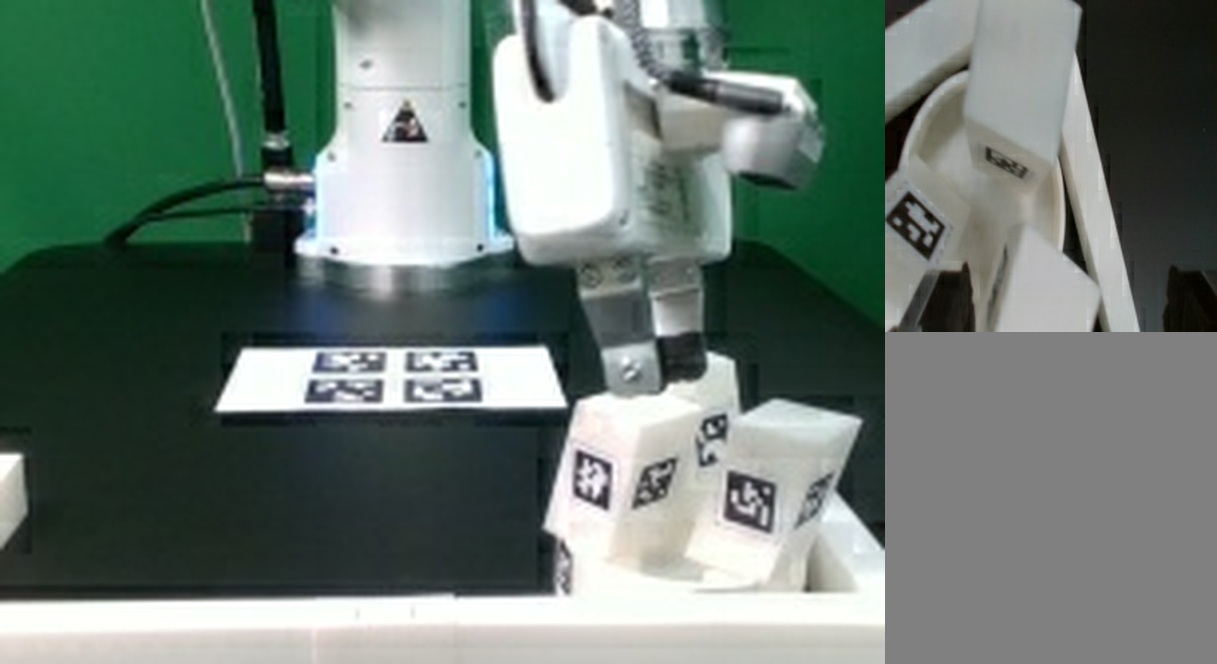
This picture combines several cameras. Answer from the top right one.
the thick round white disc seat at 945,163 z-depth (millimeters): 153
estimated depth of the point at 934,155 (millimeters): 150
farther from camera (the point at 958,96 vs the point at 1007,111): point at 958,96
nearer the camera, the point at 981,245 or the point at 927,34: point at 927,34
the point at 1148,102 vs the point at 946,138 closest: point at 946,138
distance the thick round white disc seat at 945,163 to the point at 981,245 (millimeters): 40
